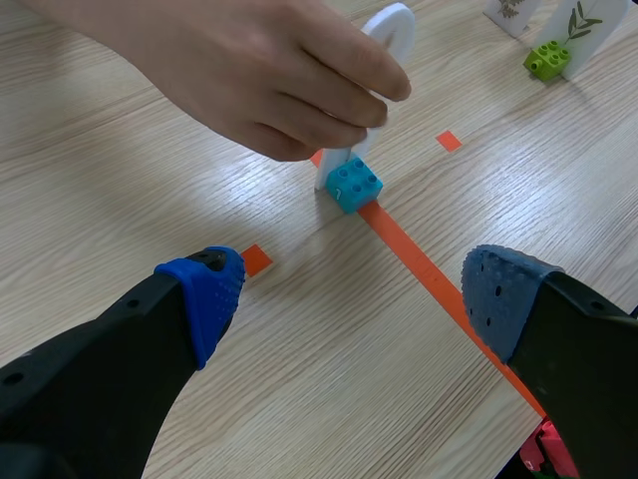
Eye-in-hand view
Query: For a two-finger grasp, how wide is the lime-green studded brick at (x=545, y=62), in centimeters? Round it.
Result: 4 cm.
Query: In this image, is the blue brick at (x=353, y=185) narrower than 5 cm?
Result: Yes.
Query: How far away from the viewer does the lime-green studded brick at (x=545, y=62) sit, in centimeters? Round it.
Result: 40 cm.
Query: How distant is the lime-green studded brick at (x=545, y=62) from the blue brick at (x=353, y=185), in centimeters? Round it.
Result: 27 cm.
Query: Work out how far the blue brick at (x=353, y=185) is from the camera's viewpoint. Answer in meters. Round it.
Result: 0.29 m.
